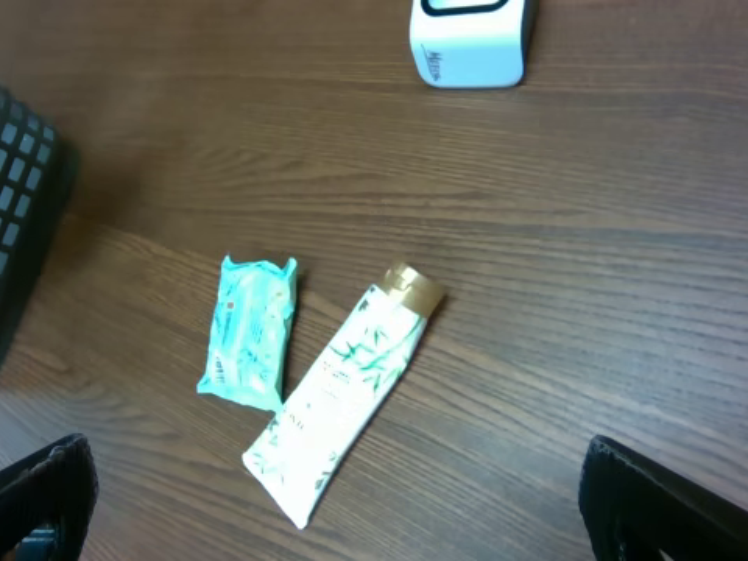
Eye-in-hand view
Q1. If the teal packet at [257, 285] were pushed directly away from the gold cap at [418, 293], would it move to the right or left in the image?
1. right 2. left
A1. 2

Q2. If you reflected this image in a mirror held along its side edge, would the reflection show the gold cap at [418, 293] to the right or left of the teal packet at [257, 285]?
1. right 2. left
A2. 2

